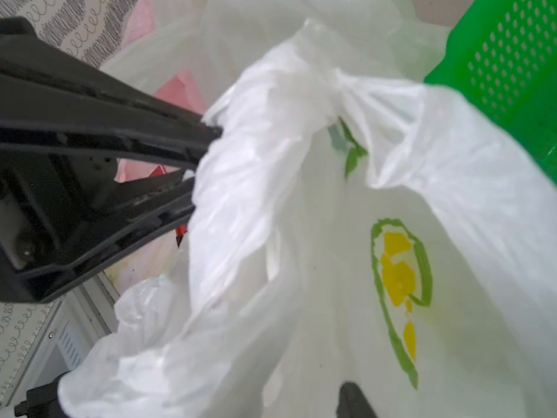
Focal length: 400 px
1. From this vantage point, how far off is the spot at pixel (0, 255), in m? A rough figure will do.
About 0.11 m.
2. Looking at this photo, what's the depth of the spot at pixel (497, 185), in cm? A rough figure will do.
About 7 cm.
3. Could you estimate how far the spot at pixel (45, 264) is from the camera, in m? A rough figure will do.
About 0.12 m.
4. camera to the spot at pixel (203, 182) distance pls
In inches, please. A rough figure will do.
About 3 in.
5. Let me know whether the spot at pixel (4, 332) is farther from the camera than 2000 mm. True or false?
False.
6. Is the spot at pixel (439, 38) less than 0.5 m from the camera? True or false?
True.
